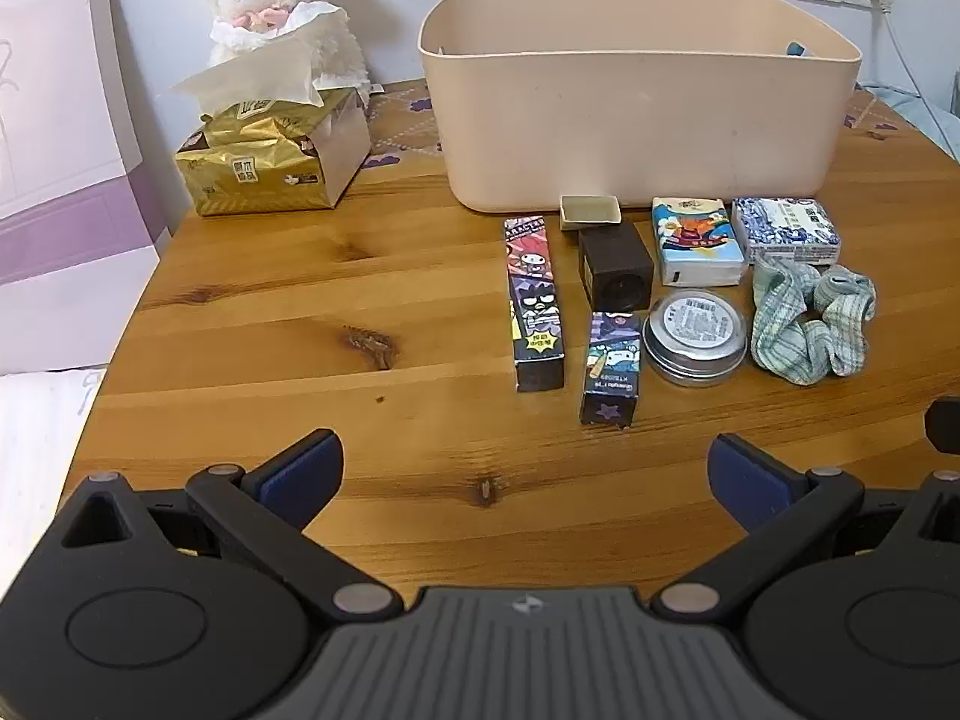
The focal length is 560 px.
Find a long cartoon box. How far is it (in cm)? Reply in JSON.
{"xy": [534, 301], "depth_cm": 27.8}
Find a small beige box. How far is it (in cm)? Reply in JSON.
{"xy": [589, 211], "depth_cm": 30.3}
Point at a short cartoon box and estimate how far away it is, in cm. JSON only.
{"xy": [610, 368], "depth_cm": 24.5}
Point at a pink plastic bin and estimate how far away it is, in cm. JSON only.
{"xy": [638, 114], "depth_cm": 30.6}
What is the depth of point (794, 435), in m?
0.237
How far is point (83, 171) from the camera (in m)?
0.469
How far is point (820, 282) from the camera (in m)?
0.260
